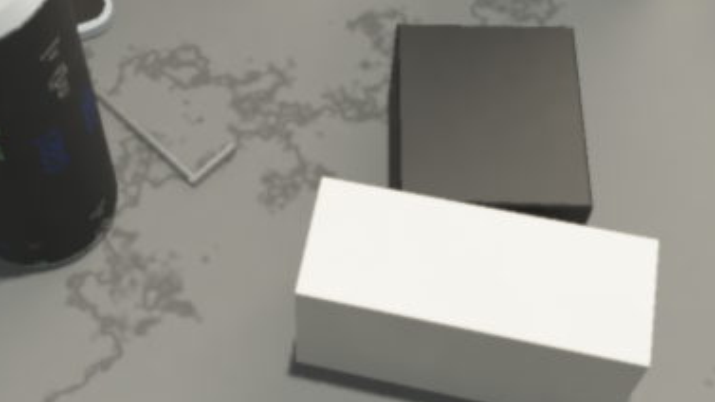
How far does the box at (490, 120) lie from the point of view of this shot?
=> Approximately 387 mm
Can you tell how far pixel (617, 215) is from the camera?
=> Approximately 425 mm
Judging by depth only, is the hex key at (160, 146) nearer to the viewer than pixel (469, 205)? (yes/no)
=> No
